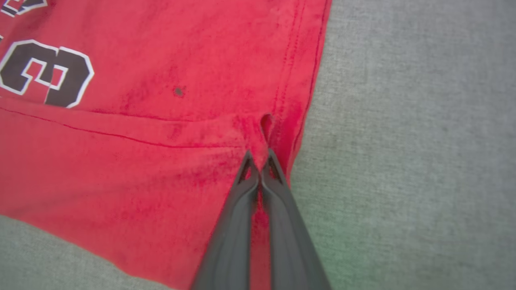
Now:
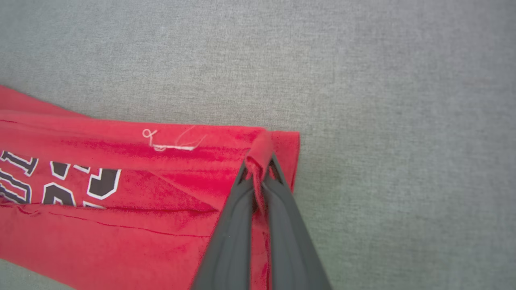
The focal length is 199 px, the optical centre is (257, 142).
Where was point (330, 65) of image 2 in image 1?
[362, 60]
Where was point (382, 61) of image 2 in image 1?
[425, 62]
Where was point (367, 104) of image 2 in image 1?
[406, 114]
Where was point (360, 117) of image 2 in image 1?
[397, 130]
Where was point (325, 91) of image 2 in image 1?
[354, 92]
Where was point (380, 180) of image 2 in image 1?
[418, 212]
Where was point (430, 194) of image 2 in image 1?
[476, 233]
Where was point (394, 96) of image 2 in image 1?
[439, 106]
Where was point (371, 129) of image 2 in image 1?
[410, 146]
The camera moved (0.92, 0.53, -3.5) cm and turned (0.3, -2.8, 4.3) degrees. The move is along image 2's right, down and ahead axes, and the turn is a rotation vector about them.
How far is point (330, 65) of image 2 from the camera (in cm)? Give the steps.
In image 1: (362, 60)
Lens distortion: small
Without the rotation = (362, 60) rotated by (-0.3, 2.8, -4.3) degrees = (368, 51)
Shift in x = 368 - 330 = 38 px
Pixels from centre = 368 - 257 = 111 px
Depth = (focal length * move right - pixels from centre * move ahead) / shift = (199 * 0.92 - 111 * (-3.5)) / 38 = (183.08 - (-388.5)) / 38 = 571.58 / 38 = 15.0 cm
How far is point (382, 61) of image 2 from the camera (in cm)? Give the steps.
In image 1: (425, 62)
Lens distortion: too large to triangulate
Depth: about 14.6 cm
